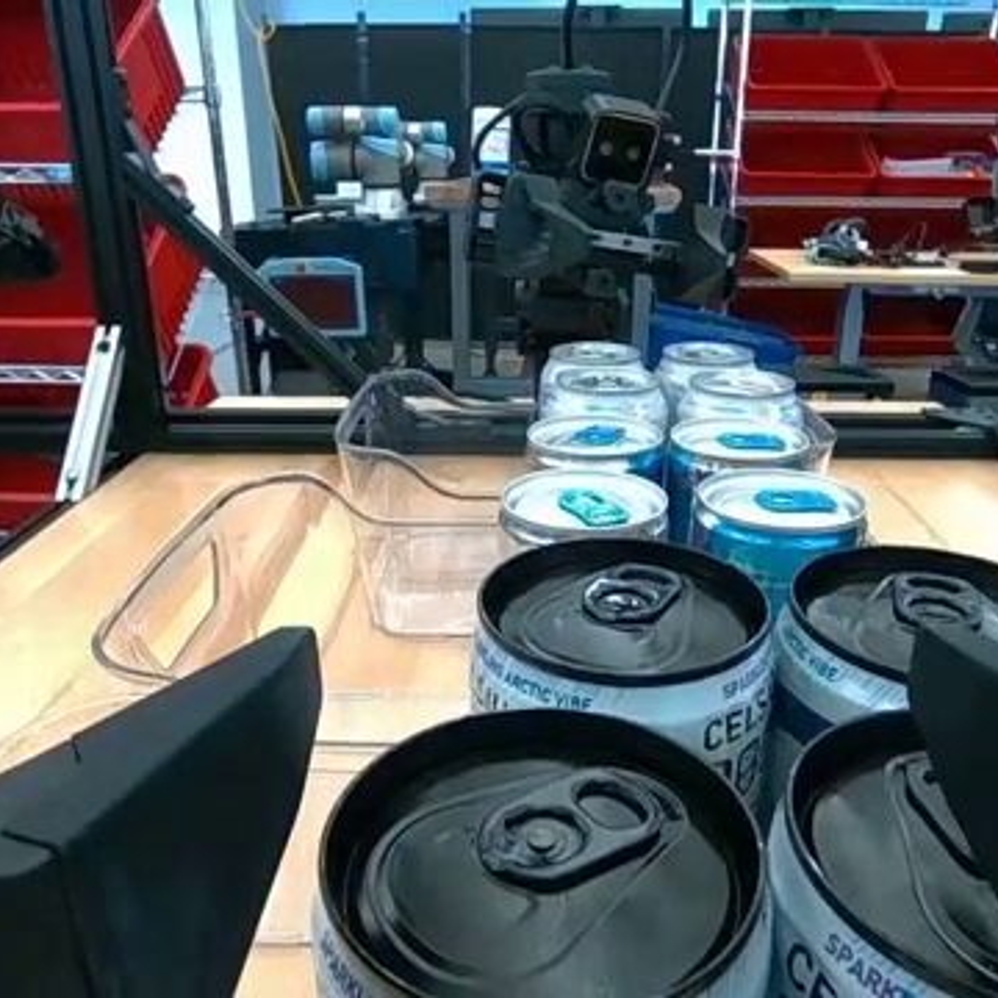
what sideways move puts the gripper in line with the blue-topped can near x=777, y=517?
For the blue-topped can near x=777, y=517: 6.3 centimetres right.
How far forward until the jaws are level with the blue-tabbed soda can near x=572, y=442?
That'd be 23.2 centimetres.
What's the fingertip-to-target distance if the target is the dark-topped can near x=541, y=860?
Roughly 3.1 centimetres.
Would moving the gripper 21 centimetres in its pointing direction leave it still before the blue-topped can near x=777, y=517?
no
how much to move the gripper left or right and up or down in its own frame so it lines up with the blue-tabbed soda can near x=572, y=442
Move 0.4 centimetres right and 4.4 centimetres down.
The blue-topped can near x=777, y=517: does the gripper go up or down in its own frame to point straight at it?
Go down.
